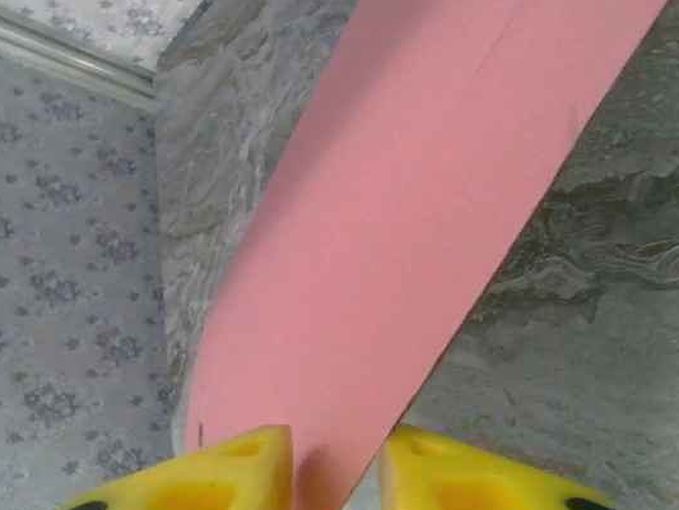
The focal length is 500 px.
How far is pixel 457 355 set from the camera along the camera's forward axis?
0.913 feet

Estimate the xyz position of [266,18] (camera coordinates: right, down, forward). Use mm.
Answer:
(-68, -222, 469)

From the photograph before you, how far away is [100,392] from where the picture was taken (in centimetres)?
48.5

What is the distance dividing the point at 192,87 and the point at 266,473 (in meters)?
0.554

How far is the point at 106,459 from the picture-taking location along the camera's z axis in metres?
0.463

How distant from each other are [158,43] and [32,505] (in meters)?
0.531

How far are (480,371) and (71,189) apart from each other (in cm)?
49.1

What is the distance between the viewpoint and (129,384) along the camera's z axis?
0.508 meters

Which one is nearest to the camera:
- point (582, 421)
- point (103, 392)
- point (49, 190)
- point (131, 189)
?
point (582, 421)

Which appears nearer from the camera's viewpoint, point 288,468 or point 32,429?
point 288,468

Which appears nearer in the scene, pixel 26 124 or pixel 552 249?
pixel 552 249

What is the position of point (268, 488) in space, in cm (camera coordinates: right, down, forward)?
(-1.0, 3.1, 6.6)

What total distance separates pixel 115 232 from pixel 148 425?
220mm

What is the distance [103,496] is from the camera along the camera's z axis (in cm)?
6.4

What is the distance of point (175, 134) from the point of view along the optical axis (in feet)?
1.864

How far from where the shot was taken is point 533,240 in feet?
0.850

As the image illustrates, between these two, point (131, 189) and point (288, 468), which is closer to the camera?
point (288, 468)

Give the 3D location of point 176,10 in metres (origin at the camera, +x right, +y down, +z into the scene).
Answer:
(-0.195, -0.291, 0.593)

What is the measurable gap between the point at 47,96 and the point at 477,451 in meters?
0.658

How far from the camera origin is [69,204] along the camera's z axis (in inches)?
21.41

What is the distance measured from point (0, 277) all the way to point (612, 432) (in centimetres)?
50.9

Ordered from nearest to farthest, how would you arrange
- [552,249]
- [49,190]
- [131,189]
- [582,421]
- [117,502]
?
[117,502], [582,421], [552,249], [49,190], [131,189]

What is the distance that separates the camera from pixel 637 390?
216 millimetres
